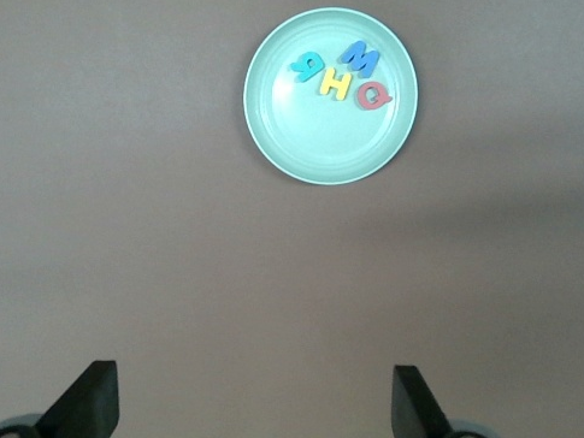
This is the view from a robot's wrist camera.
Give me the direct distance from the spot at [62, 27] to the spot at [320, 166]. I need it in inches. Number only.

14.0

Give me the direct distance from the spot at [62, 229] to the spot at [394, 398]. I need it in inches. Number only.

22.6

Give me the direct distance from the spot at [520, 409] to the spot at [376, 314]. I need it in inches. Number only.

9.6

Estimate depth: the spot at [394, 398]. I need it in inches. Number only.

5.9

